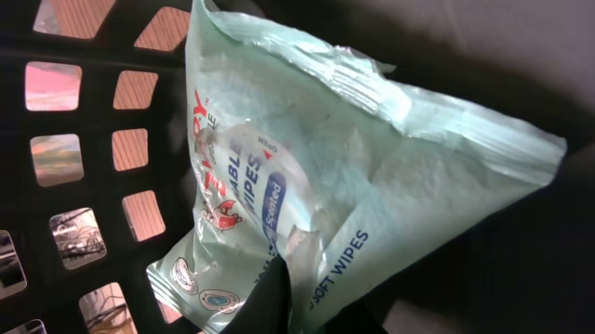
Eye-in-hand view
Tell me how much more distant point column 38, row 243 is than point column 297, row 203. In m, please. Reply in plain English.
I'd say 0.020 m.

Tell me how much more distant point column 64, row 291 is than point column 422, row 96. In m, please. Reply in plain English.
I'd say 0.034 m.

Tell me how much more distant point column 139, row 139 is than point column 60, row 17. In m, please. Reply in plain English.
I'd say 0.047 m.

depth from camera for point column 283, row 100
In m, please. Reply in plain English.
Around 0.081 m.

